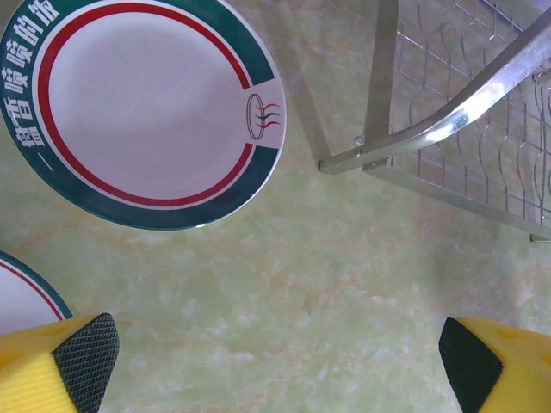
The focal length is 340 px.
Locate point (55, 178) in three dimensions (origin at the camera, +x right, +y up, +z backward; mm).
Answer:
(-139, 17, -212)

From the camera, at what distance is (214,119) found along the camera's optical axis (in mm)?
283

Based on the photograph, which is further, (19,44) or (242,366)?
(242,366)

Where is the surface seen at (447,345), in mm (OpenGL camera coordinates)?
(47, -38, -92)

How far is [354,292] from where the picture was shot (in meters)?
0.338

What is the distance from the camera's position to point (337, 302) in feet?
1.074

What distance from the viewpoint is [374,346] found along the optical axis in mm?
342

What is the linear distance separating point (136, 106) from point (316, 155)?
0.167 meters

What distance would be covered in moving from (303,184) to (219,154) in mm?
87

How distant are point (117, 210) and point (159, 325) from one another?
9.2cm

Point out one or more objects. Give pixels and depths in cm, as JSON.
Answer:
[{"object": "desk", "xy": [327, 284], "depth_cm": 32.4}, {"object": "banded plate", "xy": [145, 111], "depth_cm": 25.9}]

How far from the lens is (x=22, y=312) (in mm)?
206

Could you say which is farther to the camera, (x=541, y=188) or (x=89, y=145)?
(x=541, y=188)

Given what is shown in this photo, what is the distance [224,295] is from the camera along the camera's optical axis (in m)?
0.277

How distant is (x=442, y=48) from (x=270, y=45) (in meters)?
0.258

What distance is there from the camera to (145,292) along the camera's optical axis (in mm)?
250

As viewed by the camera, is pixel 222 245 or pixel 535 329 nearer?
pixel 222 245

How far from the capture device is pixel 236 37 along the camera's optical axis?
0.286 meters
